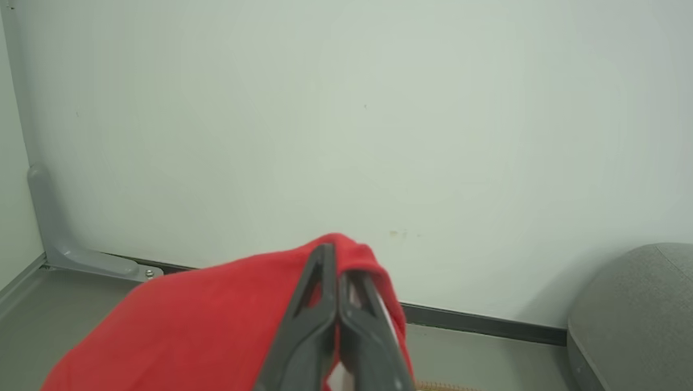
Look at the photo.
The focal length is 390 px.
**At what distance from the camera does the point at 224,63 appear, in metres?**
0.606 m

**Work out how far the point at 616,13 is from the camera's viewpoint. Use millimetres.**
574 mm

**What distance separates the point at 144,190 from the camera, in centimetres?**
69.2 cm

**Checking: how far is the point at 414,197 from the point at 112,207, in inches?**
21.8 in

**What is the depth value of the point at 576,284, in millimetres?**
781 mm

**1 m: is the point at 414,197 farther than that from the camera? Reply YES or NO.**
NO

